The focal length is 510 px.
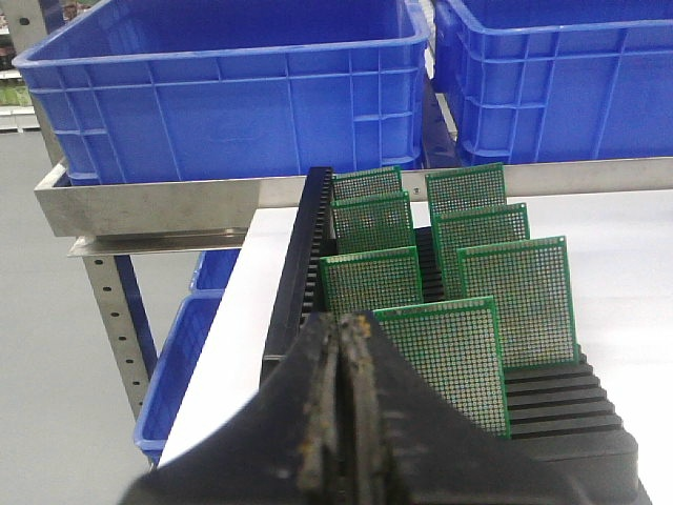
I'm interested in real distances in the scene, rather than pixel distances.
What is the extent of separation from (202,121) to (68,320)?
1.431 meters

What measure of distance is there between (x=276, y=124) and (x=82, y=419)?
1136 millimetres

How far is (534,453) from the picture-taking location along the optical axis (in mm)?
252

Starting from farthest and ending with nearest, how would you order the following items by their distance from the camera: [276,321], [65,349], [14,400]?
1. [65,349]
2. [14,400]
3. [276,321]

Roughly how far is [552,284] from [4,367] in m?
1.686

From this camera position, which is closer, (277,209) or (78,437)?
(277,209)

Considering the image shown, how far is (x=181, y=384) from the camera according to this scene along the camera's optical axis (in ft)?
3.039

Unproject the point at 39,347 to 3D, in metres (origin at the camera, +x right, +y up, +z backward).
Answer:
(-0.913, -0.363, -1.594)

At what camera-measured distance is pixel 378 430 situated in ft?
0.256

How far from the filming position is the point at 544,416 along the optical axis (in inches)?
10.65

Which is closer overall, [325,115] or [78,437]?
[325,115]

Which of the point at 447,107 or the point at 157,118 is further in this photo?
the point at 447,107

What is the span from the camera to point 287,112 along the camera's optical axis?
0.547 meters

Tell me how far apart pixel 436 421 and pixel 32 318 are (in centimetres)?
197.7

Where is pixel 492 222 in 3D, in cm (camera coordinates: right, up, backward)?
(10.2, 0.4, -34.1)

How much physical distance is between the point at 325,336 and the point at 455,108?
593 mm

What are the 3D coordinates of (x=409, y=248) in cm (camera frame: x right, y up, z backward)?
(4.4, -1.2, -31.1)

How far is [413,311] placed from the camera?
10.03 inches

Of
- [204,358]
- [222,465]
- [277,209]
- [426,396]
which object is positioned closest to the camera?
[222,465]

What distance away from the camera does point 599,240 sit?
0.487 m

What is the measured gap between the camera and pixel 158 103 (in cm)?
54.2

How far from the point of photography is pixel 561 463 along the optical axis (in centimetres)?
24.9

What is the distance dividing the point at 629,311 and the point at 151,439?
71.0 centimetres
